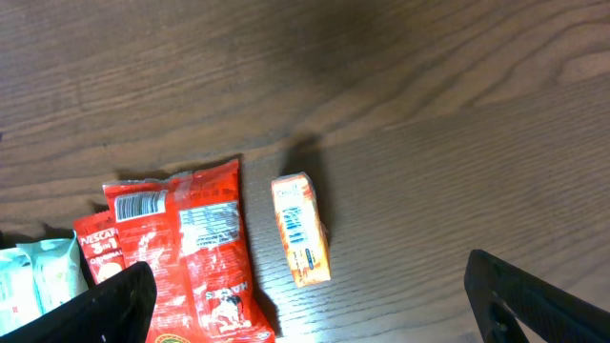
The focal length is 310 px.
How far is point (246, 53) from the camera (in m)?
0.258
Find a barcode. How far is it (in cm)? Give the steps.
Pixel: (143, 204)
Edges: (139, 192), (143, 216)
Size in pixels = sqrt((143 - 139)**2 + (216 - 192)**2) = 24 px
Physical size ~ 1.9 cm
Distance = focal length * physical size / size in pixels = 310 * 1.9 / 24 = 24.5 cm
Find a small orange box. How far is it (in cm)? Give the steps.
Pixel: (297, 218)
Edges: (287, 176), (315, 283)
Size in pixels = sqrt((315 - 287)**2 + (283 - 176)**2) = 111 px
Physical size ~ 7.6 cm
Distance = focal length * physical size / size in pixels = 310 * 7.6 / 111 = 21.2 cm
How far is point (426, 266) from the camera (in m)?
0.255
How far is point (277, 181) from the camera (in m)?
0.212
